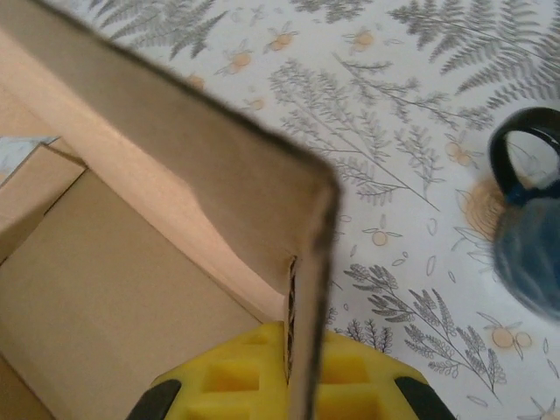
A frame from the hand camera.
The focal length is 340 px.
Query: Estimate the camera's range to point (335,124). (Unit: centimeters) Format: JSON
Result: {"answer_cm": 24.4}
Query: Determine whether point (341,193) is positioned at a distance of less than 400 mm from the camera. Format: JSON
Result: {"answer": true}
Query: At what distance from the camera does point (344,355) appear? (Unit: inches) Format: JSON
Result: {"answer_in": 2.8}
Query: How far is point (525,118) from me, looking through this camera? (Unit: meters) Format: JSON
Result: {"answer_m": 0.152}
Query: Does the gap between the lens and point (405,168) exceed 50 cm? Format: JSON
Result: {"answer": false}
